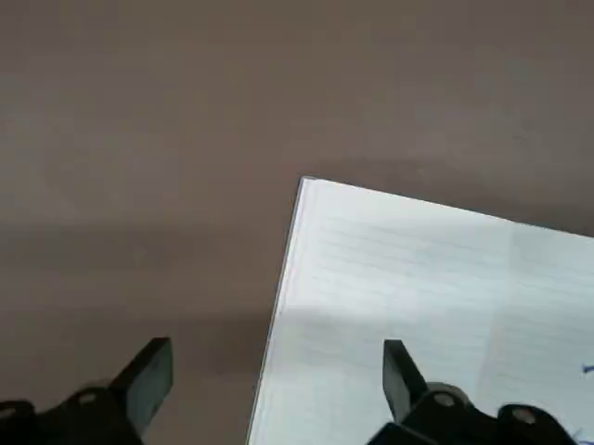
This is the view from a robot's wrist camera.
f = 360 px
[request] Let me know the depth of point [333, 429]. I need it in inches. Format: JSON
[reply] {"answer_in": 9.7}
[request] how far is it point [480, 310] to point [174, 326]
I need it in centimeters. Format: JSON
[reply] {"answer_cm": 20.5}
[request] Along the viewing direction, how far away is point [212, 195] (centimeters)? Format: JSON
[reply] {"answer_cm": 23.6}
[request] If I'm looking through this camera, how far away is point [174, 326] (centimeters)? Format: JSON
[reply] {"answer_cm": 24.1}
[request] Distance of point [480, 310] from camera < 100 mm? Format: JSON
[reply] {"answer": false}
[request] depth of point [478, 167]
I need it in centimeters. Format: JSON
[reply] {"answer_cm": 23.5}
